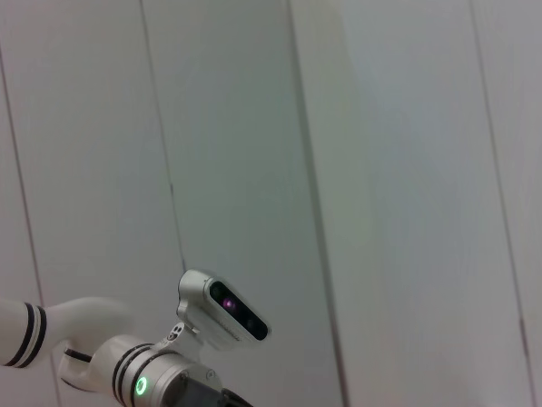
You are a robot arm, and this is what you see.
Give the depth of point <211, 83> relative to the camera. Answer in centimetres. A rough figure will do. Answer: Roughly 136 centimetres from the viewpoint.
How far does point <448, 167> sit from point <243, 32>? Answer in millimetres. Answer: About 795 millimetres apart.
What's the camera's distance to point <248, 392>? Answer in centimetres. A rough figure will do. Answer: Maybe 139 centimetres.
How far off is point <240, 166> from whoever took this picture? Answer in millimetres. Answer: I'd say 1371 millimetres.
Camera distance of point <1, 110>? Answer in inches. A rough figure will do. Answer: The depth is 53 inches.
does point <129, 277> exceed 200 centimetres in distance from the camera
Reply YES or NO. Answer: NO
